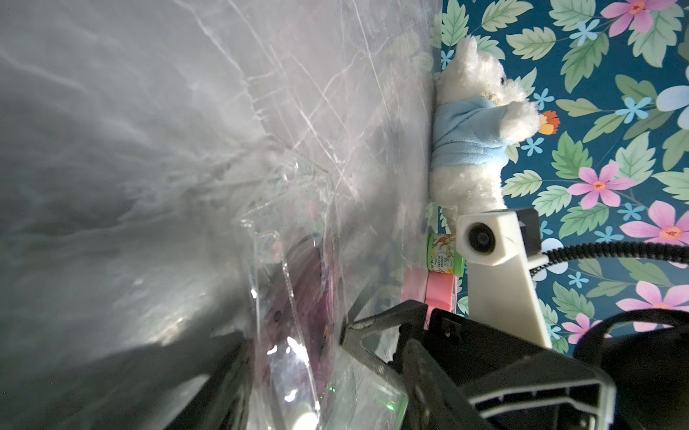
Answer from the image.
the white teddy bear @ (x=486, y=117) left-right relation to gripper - Right
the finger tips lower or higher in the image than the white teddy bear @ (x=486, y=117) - Lower
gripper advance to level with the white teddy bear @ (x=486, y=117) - 265 millimeters
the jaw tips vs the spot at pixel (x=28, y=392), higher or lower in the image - Higher
